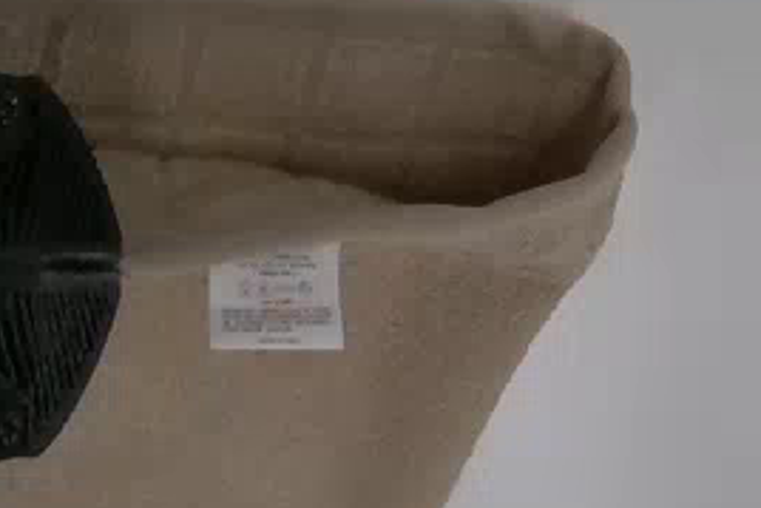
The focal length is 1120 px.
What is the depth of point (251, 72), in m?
0.27
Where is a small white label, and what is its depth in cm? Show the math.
Location: (276, 296)
Edge pixels: (208, 299), (339, 299)
Span in pixels = 339 - 208 = 131 px
Real span ~ 3.6 cm
Distance = focal length * real span / span in pixels = 1120 * 3.6 / 131 = 30.8 cm
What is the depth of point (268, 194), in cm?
28.5
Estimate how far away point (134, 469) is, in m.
0.34
